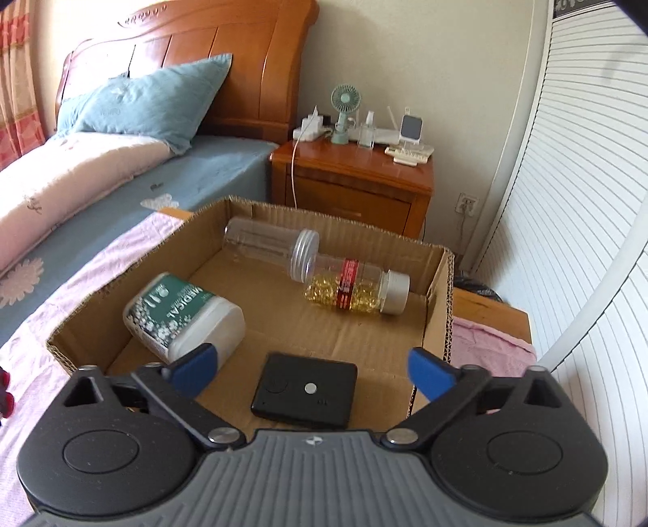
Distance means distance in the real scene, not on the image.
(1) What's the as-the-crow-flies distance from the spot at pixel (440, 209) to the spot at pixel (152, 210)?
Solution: 1059 millimeters.
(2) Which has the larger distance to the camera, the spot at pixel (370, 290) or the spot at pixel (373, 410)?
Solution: The spot at pixel (370, 290).
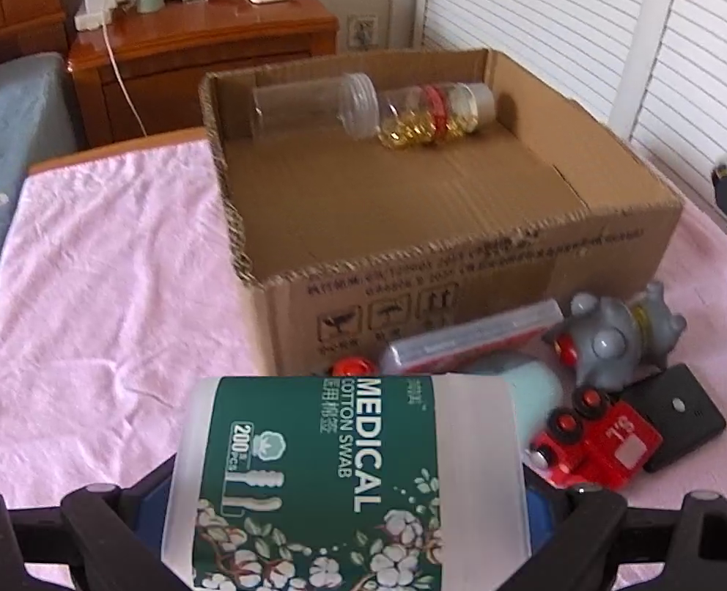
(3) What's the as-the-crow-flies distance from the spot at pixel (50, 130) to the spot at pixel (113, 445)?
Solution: 665 millimeters.
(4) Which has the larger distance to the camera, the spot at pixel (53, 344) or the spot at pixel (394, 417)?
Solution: The spot at pixel (53, 344).
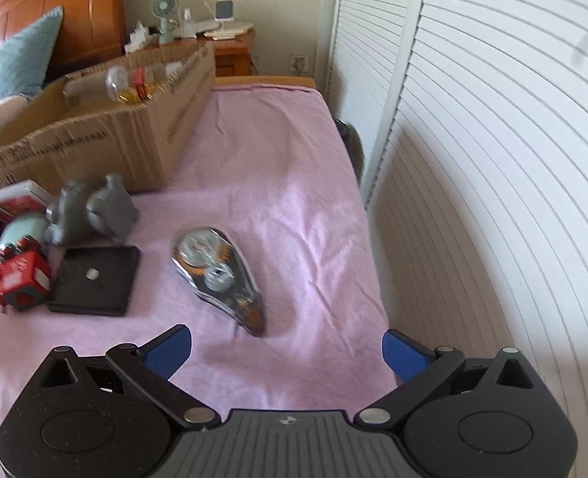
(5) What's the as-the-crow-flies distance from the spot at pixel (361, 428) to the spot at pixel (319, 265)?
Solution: 134 millimeters.
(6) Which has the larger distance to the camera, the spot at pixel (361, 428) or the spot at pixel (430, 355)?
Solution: The spot at pixel (430, 355).
